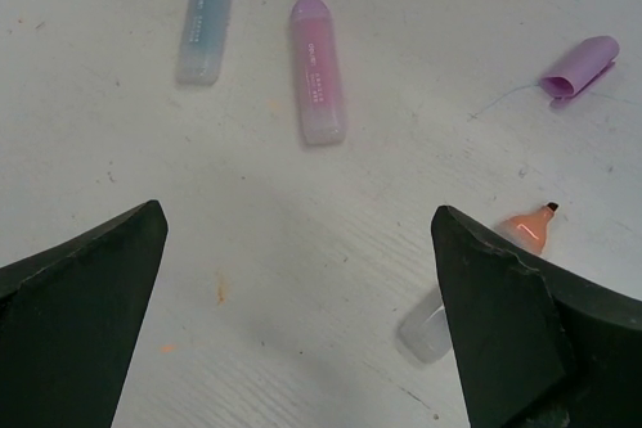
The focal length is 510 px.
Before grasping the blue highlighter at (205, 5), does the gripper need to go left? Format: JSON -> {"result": true}
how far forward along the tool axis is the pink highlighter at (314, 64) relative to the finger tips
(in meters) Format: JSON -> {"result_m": 0.140}
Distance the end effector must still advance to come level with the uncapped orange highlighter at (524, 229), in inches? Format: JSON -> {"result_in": 2.1}
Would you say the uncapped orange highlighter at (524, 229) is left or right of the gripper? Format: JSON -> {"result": "right"}
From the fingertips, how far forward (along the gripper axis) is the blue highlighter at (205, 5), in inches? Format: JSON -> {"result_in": 6.9}
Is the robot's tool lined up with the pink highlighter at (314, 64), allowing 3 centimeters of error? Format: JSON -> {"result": false}
